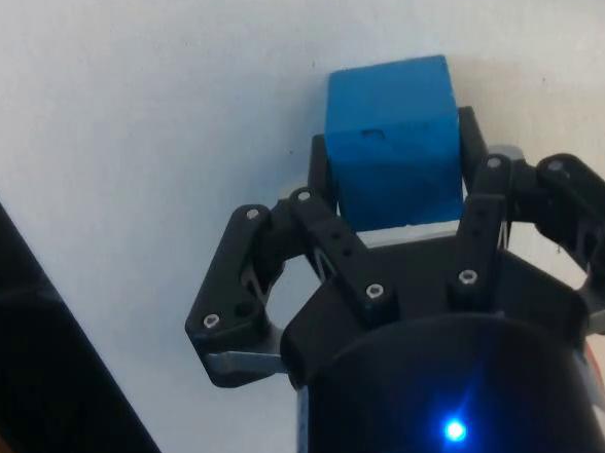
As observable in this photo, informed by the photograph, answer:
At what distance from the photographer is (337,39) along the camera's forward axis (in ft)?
0.849

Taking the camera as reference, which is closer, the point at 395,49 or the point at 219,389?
the point at 395,49

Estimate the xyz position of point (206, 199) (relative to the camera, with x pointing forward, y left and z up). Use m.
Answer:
(0.323, 0.050, 0.014)

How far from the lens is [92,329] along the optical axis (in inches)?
15.93

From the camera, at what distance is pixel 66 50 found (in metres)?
0.278

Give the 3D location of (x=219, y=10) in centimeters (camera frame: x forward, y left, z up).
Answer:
(25.7, 3.4, 8.8)

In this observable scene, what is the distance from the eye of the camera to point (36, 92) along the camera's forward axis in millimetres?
294

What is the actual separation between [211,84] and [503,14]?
0.125 m

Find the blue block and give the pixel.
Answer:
(392,140)

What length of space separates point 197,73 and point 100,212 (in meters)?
0.105

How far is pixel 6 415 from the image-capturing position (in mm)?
605

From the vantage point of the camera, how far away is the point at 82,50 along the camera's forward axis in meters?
0.277

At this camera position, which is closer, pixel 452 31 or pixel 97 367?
pixel 452 31

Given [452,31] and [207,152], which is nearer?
[452,31]

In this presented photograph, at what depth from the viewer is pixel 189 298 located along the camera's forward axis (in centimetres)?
37.3

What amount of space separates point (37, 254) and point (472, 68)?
0.260 m

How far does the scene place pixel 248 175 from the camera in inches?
12.17

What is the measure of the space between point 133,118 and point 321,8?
0.104m
